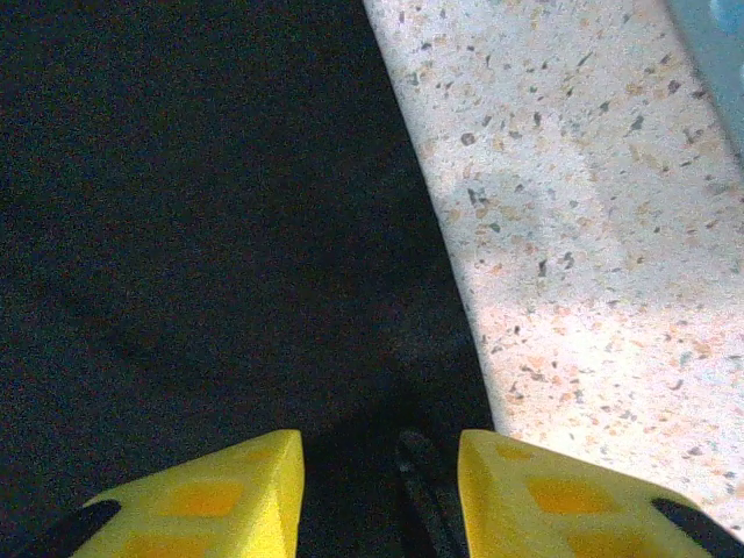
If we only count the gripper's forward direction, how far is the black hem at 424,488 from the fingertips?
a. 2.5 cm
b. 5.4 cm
a. 2.5 cm
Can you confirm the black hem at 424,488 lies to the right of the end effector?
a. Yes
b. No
a. Yes
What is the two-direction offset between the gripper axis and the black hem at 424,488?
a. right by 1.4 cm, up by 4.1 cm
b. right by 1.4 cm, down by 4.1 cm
b. right by 1.4 cm, down by 4.1 cm
